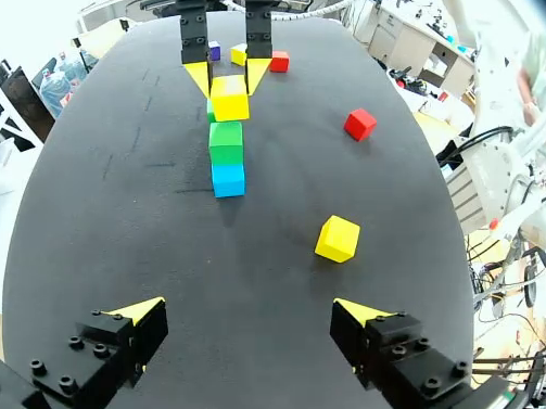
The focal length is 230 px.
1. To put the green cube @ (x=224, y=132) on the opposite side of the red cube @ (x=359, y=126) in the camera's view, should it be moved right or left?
right
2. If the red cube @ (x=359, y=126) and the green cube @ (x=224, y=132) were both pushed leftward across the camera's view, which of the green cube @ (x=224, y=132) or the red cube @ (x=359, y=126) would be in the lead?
the green cube
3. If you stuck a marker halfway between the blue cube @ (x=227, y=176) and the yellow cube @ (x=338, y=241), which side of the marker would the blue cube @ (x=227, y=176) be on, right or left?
left
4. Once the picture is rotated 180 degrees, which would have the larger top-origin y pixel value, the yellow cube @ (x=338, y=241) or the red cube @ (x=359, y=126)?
the red cube
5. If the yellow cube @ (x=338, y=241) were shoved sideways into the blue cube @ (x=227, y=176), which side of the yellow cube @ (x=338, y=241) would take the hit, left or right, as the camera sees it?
left
